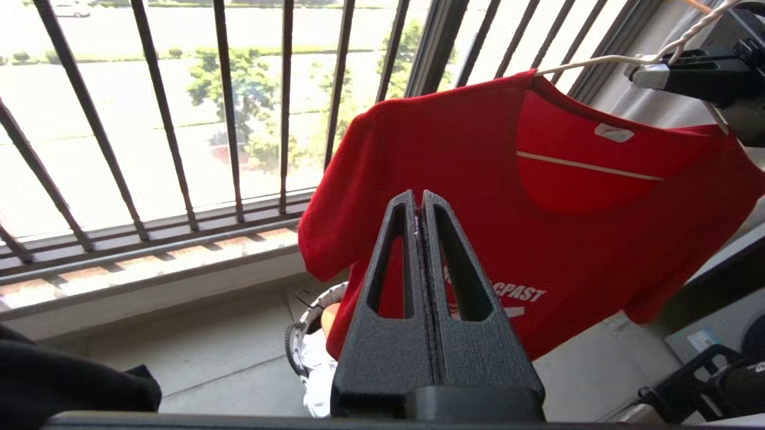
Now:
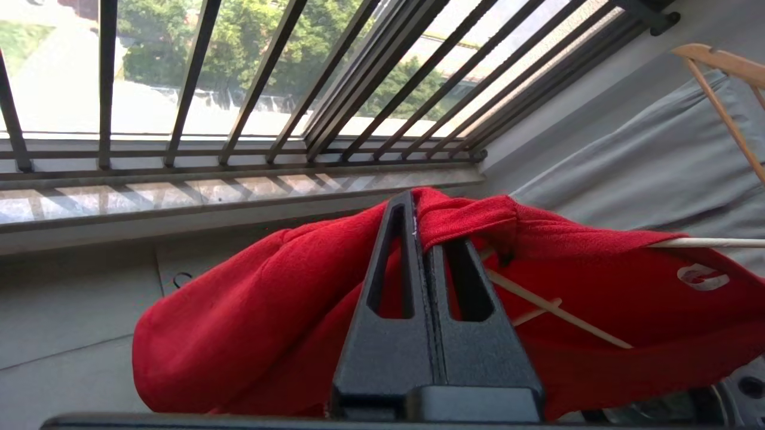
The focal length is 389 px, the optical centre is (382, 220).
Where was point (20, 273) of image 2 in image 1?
[199, 317]
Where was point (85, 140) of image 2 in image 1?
[227, 204]
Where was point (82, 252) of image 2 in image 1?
[236, 298]
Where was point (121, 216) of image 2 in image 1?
[256, 258]
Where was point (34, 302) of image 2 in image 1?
[209, 337]
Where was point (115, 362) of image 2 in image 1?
[267, 380]
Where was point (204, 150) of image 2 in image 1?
[307, 197]
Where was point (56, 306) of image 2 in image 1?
[223, 339]
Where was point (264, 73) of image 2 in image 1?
[333, 120]
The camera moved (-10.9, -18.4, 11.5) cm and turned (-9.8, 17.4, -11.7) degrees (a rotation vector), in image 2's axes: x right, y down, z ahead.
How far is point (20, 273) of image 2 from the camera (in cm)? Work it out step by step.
In image 1: (199, 317)
Lens distortion: small
Without the rotation = (199, 317) rotated by (9.8, -17.4, 11.7) degrees = (18, 202)
Disparity in y = 202 − 273 = -71 px
Pixels from centre = 202 − 220 = -18 px
Depth = (focal length × move down − pixels from centre × move ahead) / disparity = (389 × (-18.4) − (-18) × 11.5) / (-71) = (-7157.6 − (-207)) / (-71) = -6950.6 / (-71) = 97.9 cm
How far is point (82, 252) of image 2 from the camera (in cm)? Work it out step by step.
In image 1: (236, 298)
Lens distortion: small
Without the rotation = (236, 298) rotated by (9.8, -17.4, 11.7) degrees = (74, 189)
Disparity in y = 189 − 252 = -63 px
Pixels from centre = 189 − 220 = -31 px
Depth = (focal length × move down − pixels from centre × move ahead) / disparity = (389 × (-18.4) − (-31) × 11.5) / (-63) = (-7157.6 − (-356.5)) / (-63) = -6801.1 / (-63) = 108.0 cm
